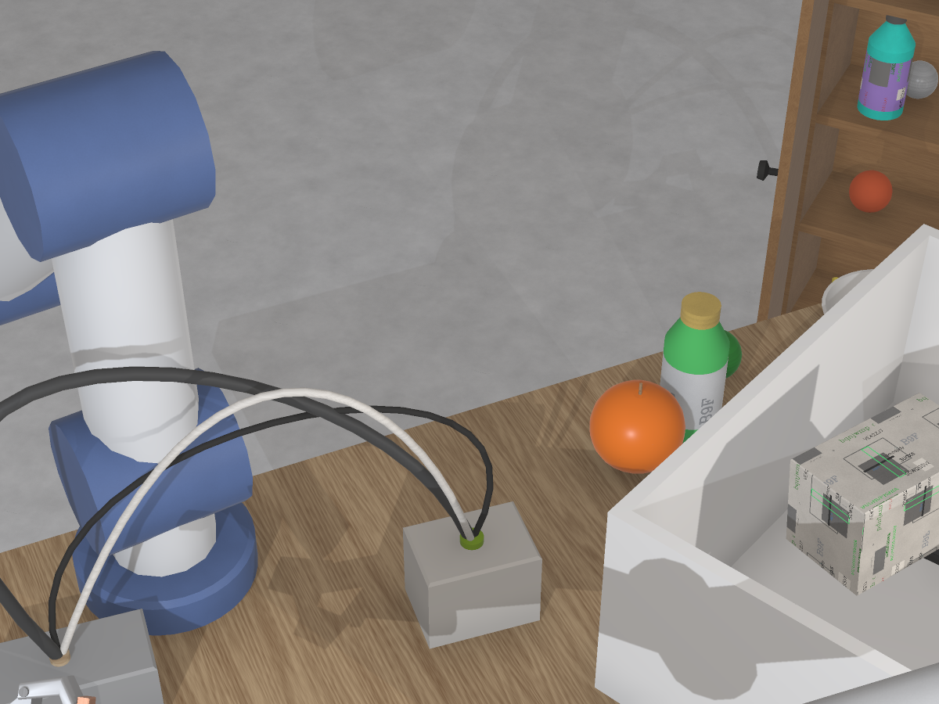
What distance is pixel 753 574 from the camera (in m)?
1.223

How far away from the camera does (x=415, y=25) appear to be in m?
3.562

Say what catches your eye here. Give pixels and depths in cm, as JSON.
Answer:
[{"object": "bottle", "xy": [696, 360], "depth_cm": 128.0}]

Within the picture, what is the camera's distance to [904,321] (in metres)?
1.303

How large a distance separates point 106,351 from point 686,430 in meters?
0.489

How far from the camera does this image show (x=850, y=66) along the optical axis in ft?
8.596

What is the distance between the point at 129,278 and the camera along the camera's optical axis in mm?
1016

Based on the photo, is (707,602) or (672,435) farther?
(672,435)

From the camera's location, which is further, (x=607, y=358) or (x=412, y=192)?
(x=412, y=192)

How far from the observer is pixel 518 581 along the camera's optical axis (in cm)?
115.7

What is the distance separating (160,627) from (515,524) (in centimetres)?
25.8

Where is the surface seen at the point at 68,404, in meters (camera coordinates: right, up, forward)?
(-0.630, -0.082, 2.639)

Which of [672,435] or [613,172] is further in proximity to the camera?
[613,172]

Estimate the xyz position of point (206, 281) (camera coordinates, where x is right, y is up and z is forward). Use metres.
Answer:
(-0.450, 0.121, 2.881)

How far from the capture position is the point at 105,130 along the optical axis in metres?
0.954

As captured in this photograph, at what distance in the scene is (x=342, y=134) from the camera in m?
3.237

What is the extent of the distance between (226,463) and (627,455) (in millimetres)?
315

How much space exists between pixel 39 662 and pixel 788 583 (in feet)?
1.728
